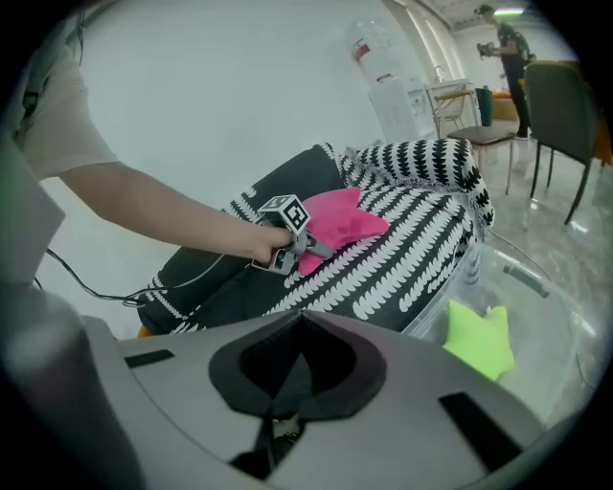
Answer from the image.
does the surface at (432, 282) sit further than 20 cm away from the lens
Yes
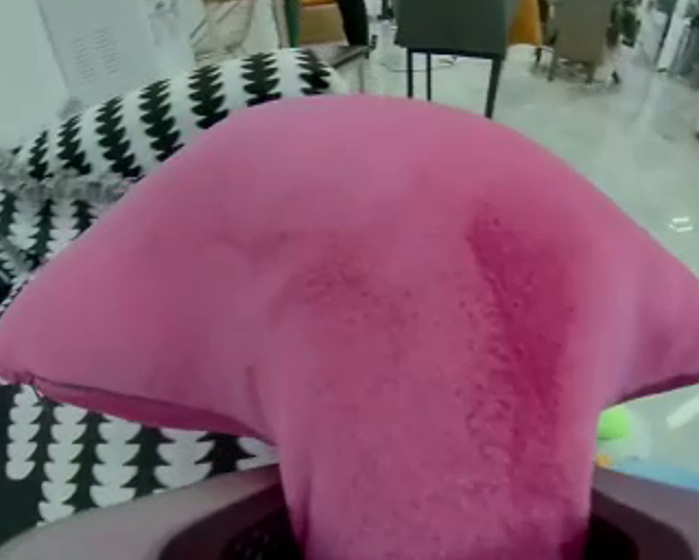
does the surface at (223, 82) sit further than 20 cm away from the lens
Yes
